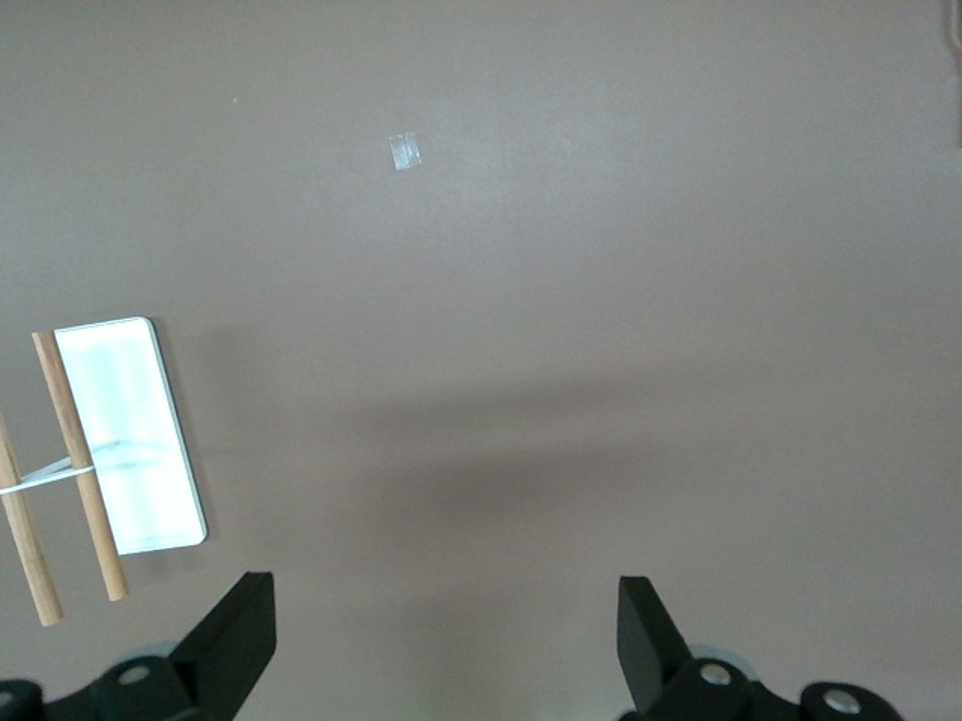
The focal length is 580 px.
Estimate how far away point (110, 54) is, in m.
0.53
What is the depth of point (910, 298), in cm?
54.2
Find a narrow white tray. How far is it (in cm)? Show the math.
Location: (111, 359)
Endpoints: (102, 323), (165, 548)
Span in pixels = sqrt((165 - 102)^2 + (548 - 323)^2) = 234 px
Physical span ≈ 24.1 cm
Depth = focal length * physical span / span in pixels = 580 * 24.1 / 234 = 59.7 cm
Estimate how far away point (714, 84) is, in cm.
51.5
